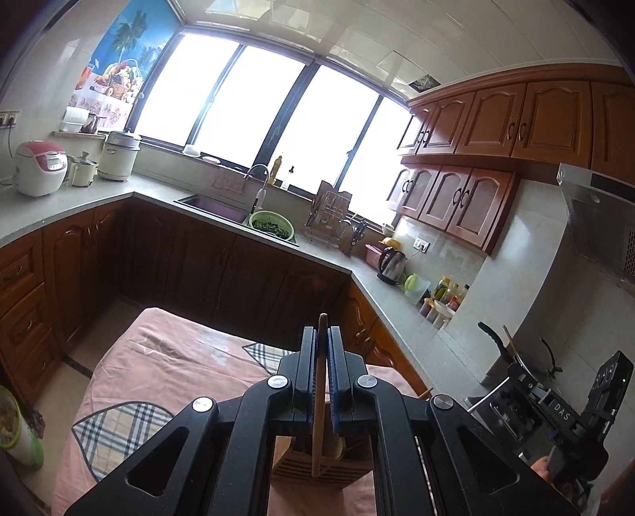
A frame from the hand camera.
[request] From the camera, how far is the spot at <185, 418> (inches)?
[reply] 2.3 in
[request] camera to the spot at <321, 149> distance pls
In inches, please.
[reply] 78.4 in
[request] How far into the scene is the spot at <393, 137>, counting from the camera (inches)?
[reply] 80.0 in
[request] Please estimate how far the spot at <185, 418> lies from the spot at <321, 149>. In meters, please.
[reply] 2.231 m
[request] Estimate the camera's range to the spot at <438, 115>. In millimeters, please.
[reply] 1426 mm
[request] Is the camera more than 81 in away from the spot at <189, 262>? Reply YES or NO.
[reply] NO
